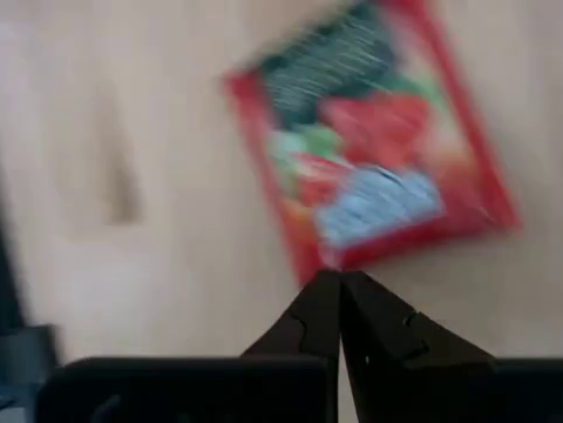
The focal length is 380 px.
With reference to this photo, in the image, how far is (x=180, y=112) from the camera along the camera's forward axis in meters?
0.147

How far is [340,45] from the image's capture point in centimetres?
11.3

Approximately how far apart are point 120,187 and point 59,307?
77 mm

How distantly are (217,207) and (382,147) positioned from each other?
6.5 cm

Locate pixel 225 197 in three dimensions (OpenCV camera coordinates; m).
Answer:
(-0.020, -0.005, 0.140)

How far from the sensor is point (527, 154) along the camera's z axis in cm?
9.4

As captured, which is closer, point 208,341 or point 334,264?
point 334,264

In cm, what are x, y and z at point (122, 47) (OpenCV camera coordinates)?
(-6.5, -6.7, 15.8)

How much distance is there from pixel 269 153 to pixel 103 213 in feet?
0.294

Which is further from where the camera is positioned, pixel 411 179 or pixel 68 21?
pixel 68 21

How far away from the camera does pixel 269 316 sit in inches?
5.31

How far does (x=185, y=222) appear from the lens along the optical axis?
150 mm

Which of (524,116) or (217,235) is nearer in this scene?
(524,116)

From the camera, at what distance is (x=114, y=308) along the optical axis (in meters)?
0.174

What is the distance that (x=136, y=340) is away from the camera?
0.169 metres

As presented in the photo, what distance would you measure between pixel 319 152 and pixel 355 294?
50 millimetres

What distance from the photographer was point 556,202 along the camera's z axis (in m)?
0.092

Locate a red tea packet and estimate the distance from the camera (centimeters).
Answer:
(375, 165), 11.0 centimeters
